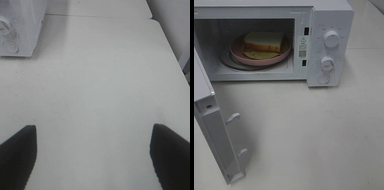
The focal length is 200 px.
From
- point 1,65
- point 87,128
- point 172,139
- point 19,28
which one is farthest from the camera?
point 1,65

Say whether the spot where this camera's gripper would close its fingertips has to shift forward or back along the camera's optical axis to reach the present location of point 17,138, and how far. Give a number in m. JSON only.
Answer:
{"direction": "back", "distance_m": 0.025}

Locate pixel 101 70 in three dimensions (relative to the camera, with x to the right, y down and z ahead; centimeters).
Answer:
(1.6, -6.5, 51.4)

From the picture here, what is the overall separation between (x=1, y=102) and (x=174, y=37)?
531mm

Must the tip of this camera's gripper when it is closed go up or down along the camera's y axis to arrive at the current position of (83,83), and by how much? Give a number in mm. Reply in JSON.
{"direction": "up", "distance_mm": 55}

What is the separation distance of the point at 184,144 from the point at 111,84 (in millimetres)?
391

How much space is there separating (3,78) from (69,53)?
181 millimetres

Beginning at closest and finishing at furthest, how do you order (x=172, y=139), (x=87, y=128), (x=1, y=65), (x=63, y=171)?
(x=172, y=139), (x=63, y=171), (x=87, y=128), (x=1, y=65)

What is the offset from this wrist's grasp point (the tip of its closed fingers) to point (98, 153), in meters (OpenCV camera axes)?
(0.007, 0.079, 0.244)

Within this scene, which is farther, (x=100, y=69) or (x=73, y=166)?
(x=100, y=69)

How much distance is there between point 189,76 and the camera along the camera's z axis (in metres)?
1.365

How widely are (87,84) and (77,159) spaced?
18.3 centimetres

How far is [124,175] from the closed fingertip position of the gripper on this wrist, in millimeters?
252

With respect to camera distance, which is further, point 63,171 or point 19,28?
point 19,28

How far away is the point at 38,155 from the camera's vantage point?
35.7cm

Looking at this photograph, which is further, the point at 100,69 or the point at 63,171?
the point at 100,69

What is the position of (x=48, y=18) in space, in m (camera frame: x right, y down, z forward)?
(-0.156, -0.258, 0.663)

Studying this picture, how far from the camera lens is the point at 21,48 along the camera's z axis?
490mm

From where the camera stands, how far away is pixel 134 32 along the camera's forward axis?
2.100 feet

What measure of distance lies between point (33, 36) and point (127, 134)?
340 mm

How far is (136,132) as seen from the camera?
0.398 m

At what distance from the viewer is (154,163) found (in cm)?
11.7

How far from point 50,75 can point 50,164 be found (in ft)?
0.740

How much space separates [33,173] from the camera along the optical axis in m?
0.337

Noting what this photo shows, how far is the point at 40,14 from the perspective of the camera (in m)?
0.581

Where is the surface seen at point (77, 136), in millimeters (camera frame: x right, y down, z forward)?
(-33, 80, 384)

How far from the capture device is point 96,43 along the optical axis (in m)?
0.591
